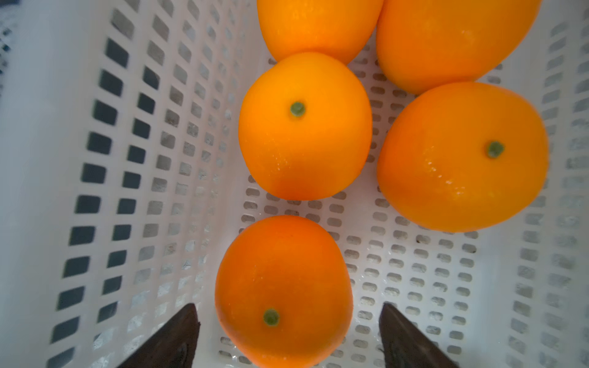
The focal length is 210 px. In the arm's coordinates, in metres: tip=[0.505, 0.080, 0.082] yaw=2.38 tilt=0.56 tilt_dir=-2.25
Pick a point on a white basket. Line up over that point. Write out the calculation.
White basket: pixel (491, 289)
Going straight down, the gripper lands at: (286, 313)
Error right in the picture ≈ 0.138 m
Error up in the picture ≈ -0.004 m
Picture right, in the arm's axes = (cos(yaw), sin(yaw)) = (cos(2.38), sin(2.38)) = (-0.724, 0.690)
Picture up, in the arm's axes = (-sin(yaw), cos(yaw)) = (-0.690, -0.724)
Move = error right * picture right + error up * picture up = 0.138 * (-0.724, 0.690) + (-0.004) * (-0.690, -0.724) = (-0.097, 0.098) m
New position = tip + move = (0.505, 0.080) + (-0.097, 0.098) = (0.408, 0.178) m
Distance to move = sqrt((-0.097)^2 + 0.098^2) = 0.138 m
Lined up to begin with (within 0.02 m)? 0.138 >= 0.02, so no
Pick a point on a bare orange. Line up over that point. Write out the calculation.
Bare orange: pixel (463, 160)
Going straight down, the gripper lands at: (286, 313)
Error right in the picture ≈ 0.080 m
Error up in the picture ≈ 0.065 m
Picture right, in the arm's axes = (cos(yaw), sin(yaw)) = (cos(2.38), sin(2.38)) = (-0.724, 0.690)
Picture up, in the arm's axes = (-sin(yaw), cos(yaw)) = (-0.690, -0.724)
Move = error right * picture right + error up * picture up = 0.080 * (-0.724, 0.690) + 0.065 * (-0.690, -0.724) = (-0.103, 0.008) m
New position = tip + move = (0.505, 0.080) + (-0.103, 0.008) = (0.402, 0.088) m
Distance to move = sqrt((-0.103)^2 + 0.008^2) = 0.103 m
Lined up to begin with (within 0.02 m)? 0.103 >= 0.02, so no
